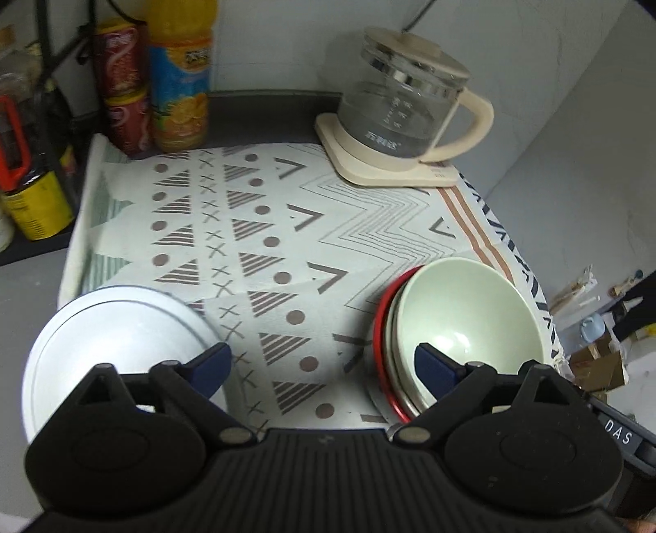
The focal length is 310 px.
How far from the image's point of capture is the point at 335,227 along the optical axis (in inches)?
14.32

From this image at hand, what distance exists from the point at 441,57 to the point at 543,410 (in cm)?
41.9

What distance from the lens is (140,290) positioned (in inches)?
9.04

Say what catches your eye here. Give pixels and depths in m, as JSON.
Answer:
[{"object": "patterned cloth", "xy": [328, 230], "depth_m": 0.359}, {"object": "white plate", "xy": [111, 340], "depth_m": 0.218}]

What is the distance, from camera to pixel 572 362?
875mm

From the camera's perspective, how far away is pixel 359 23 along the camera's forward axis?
353mm

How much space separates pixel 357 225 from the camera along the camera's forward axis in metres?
0.374

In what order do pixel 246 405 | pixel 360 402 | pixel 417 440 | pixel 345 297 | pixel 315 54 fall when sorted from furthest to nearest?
pixel 315 54, pixel 345 297, pixel 360 402, pixel 246 405, pixel 417 440

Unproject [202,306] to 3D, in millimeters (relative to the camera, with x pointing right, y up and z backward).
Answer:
(-114, -31, -269)

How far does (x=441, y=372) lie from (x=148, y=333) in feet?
0.760

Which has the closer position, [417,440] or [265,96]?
[417,440]

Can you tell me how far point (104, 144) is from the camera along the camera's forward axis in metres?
0.266

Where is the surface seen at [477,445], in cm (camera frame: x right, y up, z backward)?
(3.3, -3.7, -5.2)

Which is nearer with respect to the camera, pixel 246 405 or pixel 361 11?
pixel 246 405

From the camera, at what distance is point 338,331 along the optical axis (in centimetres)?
29.6

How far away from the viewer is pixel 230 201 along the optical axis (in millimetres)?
344

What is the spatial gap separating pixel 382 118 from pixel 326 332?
0.263m

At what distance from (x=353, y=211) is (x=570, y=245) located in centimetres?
84.1
